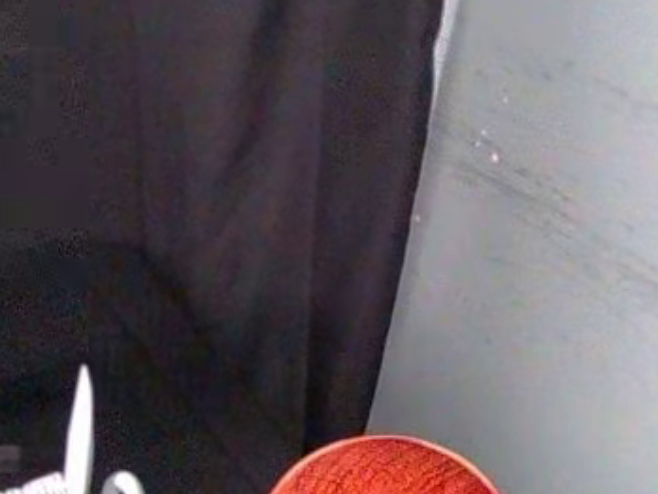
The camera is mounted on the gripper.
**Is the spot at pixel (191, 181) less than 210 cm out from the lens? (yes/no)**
yes

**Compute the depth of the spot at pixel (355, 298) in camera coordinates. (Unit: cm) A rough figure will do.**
90 cm or so.

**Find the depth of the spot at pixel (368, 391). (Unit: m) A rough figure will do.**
0.99 m.

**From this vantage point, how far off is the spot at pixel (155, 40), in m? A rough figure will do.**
Close to 0.73 m.

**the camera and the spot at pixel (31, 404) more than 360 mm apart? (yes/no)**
yes

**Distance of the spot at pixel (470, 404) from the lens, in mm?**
868 mm, roughly.

